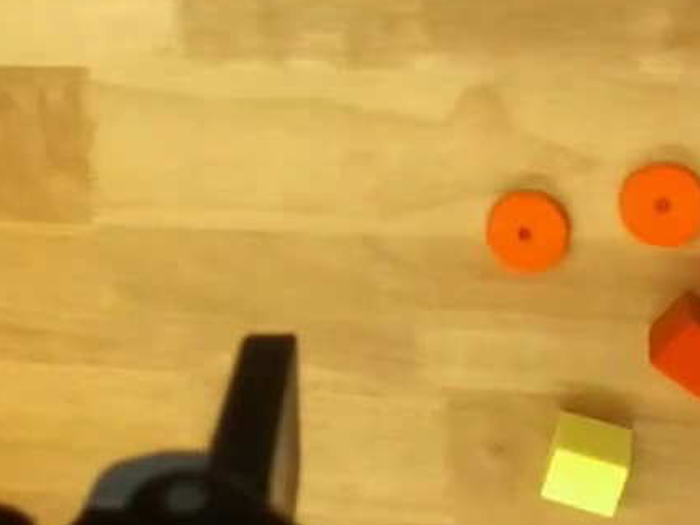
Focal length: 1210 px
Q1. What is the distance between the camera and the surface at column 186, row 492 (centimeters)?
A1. 11.5 centimeters, roughly.

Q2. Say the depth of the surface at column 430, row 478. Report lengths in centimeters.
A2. The camera is 59.1 centimeters from the surface at column 430, row 478.

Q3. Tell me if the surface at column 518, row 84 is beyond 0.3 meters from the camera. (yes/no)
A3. Yes

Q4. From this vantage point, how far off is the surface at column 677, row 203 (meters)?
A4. Its depth is about 0.505 meters.

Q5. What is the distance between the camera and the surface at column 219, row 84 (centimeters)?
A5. Looks like 54.2 centimeters.

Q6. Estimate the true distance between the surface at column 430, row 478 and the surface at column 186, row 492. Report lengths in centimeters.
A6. They're about 48.7 centimeters apart.

